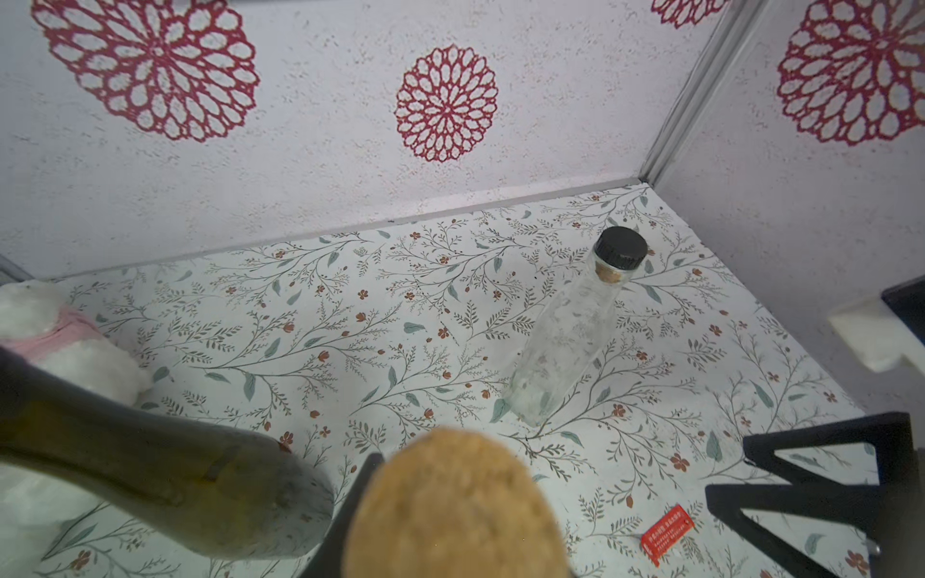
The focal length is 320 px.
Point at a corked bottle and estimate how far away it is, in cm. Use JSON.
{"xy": [573, 330], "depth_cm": 26.7}
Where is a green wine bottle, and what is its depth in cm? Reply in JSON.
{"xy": [213, 484], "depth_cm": 18.5}
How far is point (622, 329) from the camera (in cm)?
47.7
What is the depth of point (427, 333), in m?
0.474
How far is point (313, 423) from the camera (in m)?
0.402
